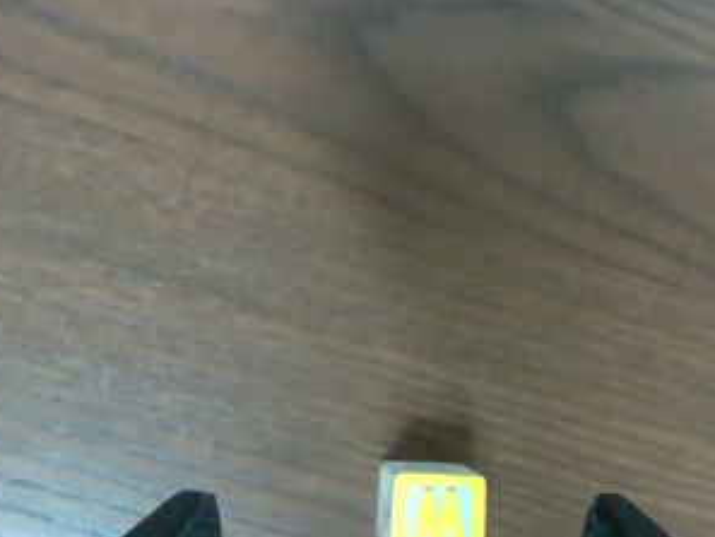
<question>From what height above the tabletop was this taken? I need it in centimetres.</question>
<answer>27.9 cm</answer>
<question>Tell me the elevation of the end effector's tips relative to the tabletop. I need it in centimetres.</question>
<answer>18.2 cm</answer>
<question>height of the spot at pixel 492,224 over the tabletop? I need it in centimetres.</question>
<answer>0.0 cm</answer>
